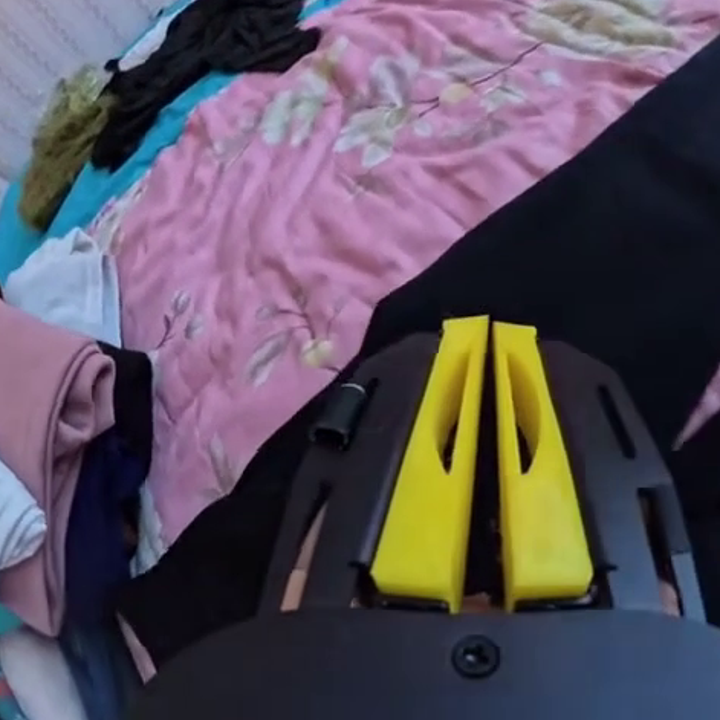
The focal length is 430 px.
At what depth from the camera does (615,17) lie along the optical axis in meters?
0.331

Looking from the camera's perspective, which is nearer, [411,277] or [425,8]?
[411,277]

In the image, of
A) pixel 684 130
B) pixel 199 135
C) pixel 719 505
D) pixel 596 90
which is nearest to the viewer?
pixel 719 505

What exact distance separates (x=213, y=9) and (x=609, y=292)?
1.078 m

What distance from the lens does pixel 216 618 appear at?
322 mm

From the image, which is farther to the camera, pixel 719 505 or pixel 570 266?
pixel 570 266

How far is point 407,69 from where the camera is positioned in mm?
454

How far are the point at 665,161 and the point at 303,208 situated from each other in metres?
0.353

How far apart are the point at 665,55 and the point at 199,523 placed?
2.115 ft

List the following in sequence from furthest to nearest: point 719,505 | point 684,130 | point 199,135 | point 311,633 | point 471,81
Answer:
point 199,135 → point 471,81 → point 684,130 → point 719,505 → point 311,633

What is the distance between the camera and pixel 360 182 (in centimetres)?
41.9

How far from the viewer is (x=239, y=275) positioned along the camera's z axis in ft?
1.503

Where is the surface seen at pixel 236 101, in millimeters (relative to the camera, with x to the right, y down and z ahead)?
(-217, -387, 602)

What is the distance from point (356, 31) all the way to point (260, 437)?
1.786 feet

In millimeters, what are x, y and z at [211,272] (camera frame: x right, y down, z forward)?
(-173, -94, 486)

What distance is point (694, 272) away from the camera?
0.228 m

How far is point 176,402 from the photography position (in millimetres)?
460

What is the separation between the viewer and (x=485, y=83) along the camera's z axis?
1.284 ft

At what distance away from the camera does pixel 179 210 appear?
0.558m

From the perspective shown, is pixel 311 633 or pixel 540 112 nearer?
pixel 311 633

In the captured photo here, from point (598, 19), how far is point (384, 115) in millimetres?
282

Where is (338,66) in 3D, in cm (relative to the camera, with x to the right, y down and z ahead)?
(-5.1, -38.3, 50.1)

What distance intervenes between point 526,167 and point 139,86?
93.5 centimetres
